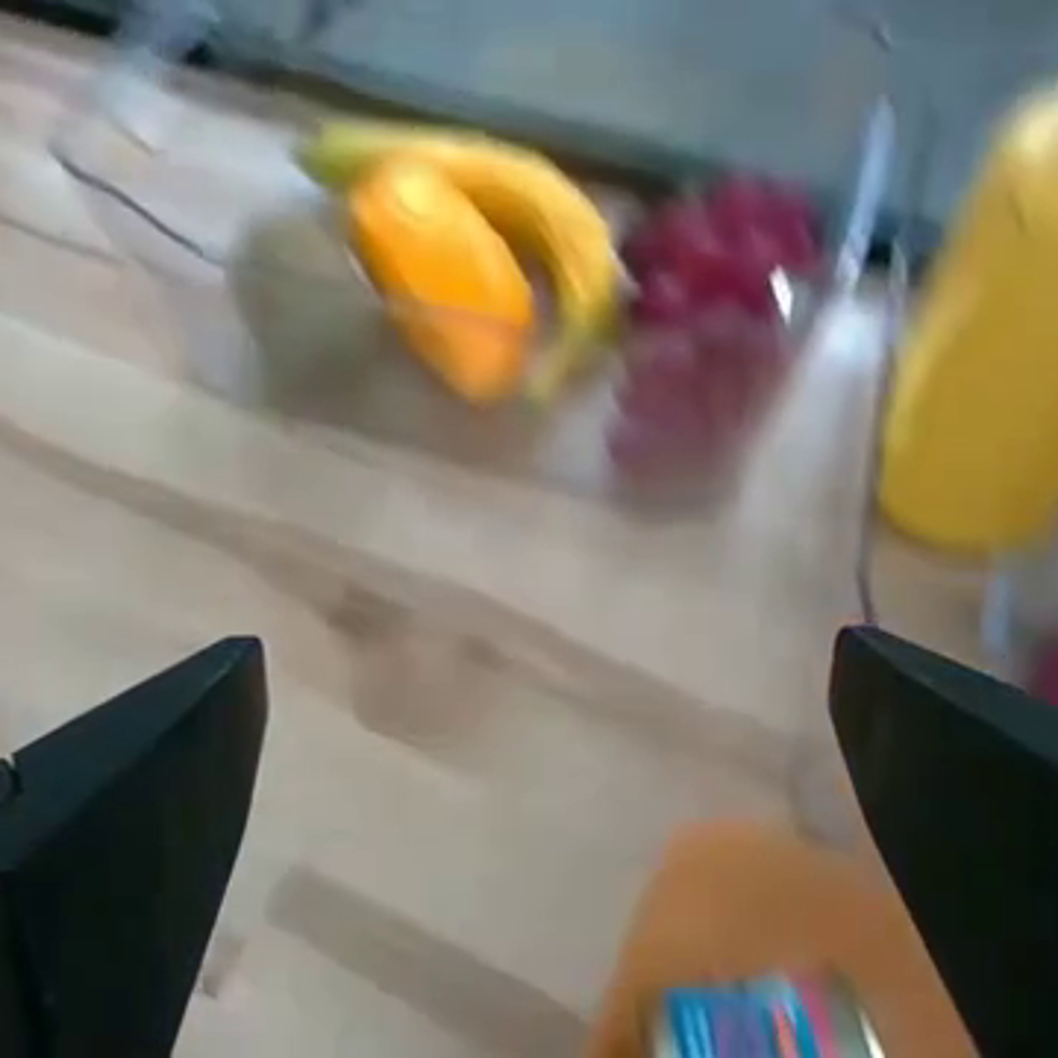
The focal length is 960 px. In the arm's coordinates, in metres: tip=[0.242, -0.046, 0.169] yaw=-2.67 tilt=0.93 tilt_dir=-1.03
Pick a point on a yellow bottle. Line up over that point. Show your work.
Yellow bottle: at (1044, 280)
Going straight down, the gripper lands at: (578, 948)
Gap right in the picture ~ 0.120 m
Gap up in the picture ~ 0.133 m
Picture right, in the arm's axes = (cos(yaw), sin(yaw)) = (cos(-2.67), sin(-2.67)) = (-0.891, -0.454)
Picture up, in the arm's axes = (-sin(yaw), cos(yaw)) = (0.454, -0.891)
Move = gap right * picture right + gap up * picture up = 0.120 * (-0.891, -0.454) + 0.133 * (0.454, -0.891) = (-0.047, -0.173) m
Goal = tip + move = (0.242, -0.046) + (-0.047, -0.173) = (0.195, -0.219) m
Distance to move = sqrt((-0.047)**2 + (-0.173)**2) = 0.179 m
Lined up already (within 0.02 m)? 0.179 >= 0.02, so no
